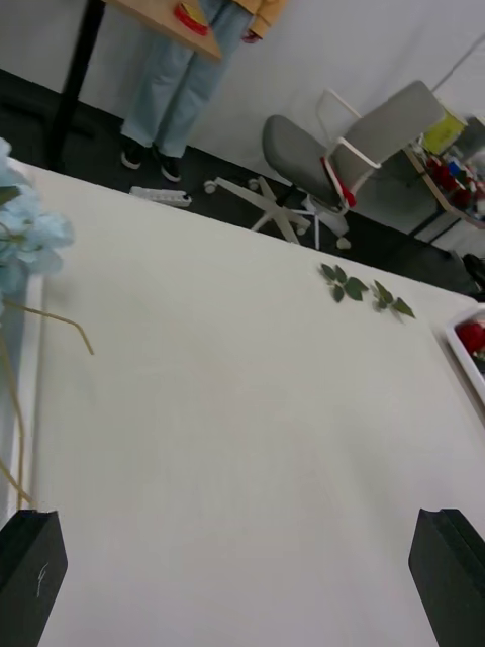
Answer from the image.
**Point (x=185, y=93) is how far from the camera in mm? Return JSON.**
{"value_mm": 1794}

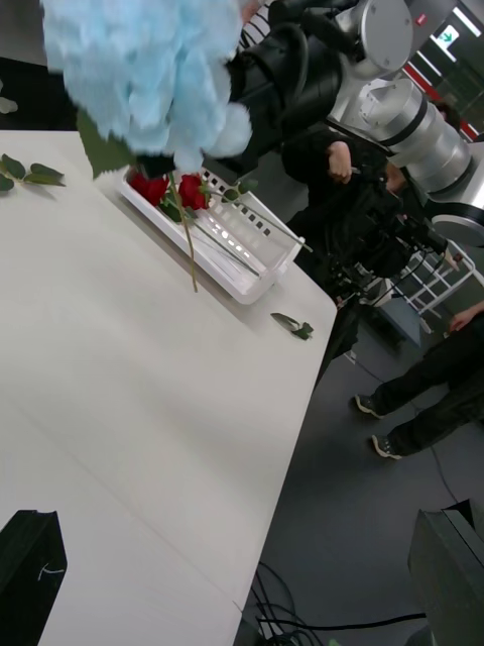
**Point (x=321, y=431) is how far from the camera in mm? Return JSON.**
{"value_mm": 2061}

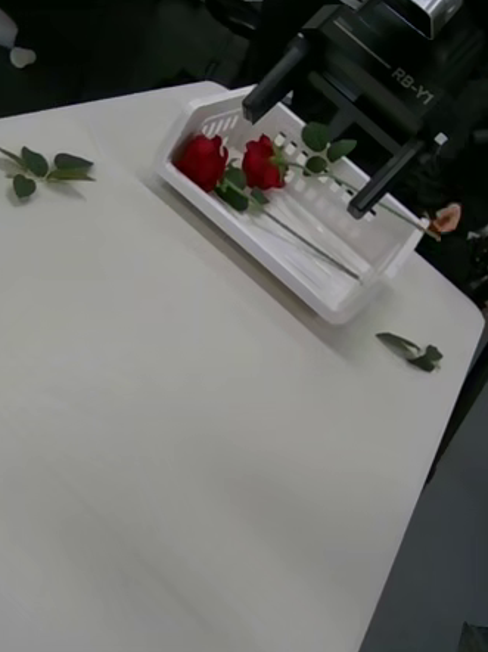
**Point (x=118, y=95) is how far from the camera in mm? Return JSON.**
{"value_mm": 2534}

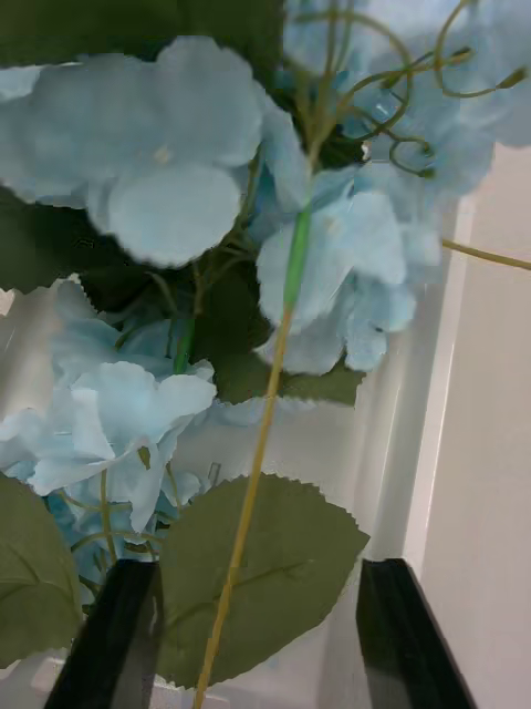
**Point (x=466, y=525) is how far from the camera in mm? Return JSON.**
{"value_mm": 276}

